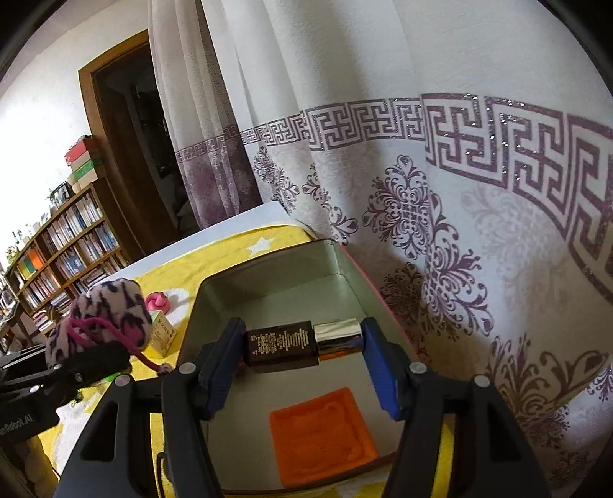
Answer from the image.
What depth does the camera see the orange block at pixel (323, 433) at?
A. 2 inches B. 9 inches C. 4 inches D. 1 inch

C

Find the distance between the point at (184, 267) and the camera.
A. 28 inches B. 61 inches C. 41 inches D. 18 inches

D

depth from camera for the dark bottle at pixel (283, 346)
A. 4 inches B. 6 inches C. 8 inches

A

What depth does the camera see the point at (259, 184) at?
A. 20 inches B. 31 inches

B

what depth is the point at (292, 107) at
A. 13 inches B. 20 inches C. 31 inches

A

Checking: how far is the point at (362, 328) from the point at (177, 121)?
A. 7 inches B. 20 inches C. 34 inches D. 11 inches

C

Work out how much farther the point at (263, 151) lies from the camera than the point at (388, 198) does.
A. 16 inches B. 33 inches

A

